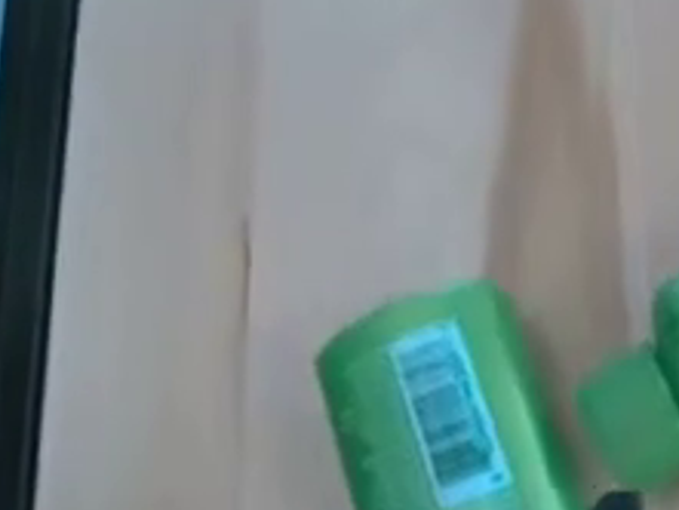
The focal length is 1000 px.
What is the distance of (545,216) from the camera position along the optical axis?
199 millimetres

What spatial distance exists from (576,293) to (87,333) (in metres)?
0.113

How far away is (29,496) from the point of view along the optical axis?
0.234 m

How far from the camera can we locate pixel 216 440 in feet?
0.713

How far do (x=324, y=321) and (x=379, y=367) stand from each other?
0.041 metres

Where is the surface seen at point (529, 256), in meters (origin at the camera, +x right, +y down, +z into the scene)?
(0.038, 0.000, 0.197)

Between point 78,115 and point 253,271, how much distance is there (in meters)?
0.069

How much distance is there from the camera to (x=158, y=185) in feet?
0.814

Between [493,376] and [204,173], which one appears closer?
[493,376]

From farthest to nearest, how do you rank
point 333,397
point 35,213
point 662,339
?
point 35,213, point 333,397, point 662,339

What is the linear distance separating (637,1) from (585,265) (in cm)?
5.9

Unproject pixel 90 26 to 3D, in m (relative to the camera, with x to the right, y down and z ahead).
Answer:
(-0.058, -0.055, 0.275)

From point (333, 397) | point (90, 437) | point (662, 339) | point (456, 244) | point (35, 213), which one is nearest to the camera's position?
point (662, 339)

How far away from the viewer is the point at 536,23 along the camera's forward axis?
215 millimetres

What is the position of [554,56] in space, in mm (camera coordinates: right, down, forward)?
(45, -42, 210)

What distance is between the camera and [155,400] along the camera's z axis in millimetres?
228

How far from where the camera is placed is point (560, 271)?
0.193 m

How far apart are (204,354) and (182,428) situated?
1.6 centimetres

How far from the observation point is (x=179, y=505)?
0.216 meters

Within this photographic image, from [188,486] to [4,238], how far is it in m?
0.081

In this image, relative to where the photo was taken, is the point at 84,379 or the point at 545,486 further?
the point at 84,379

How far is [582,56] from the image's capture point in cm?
20.7

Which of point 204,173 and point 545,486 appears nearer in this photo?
point 545,486
